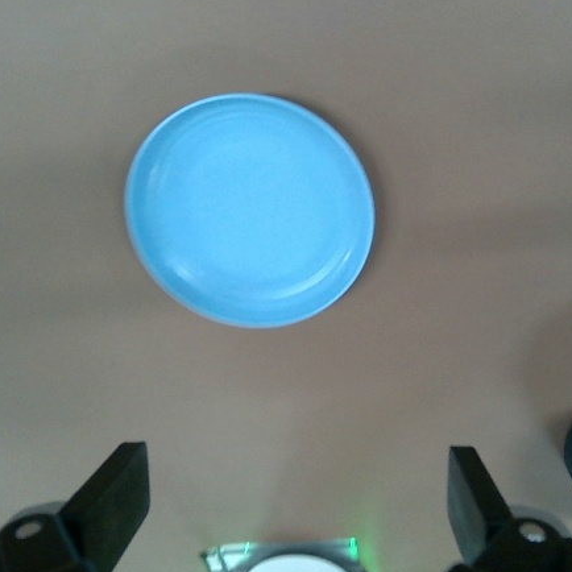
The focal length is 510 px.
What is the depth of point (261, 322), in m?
0.46
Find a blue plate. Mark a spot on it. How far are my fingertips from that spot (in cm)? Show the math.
Where the fingertips would meet: at (303, 458), depth ≈ 16.4 cm
Blue plate: at (249, 207), depth ≈ 42.2 cm
Forward = object depth − fingertip depth = 42.2 − 16.4 = 25.8 cm
Right of the fingertips ≈ -6.1 cm
Down from the fingertips ≈ -11.3 cm
Total distance = √(forward² + right² + down²) = √(25.8² + (-6.1)² + (-11.3)²) = 28.8 cm
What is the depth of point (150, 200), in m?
0.42
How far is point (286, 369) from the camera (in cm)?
50.9
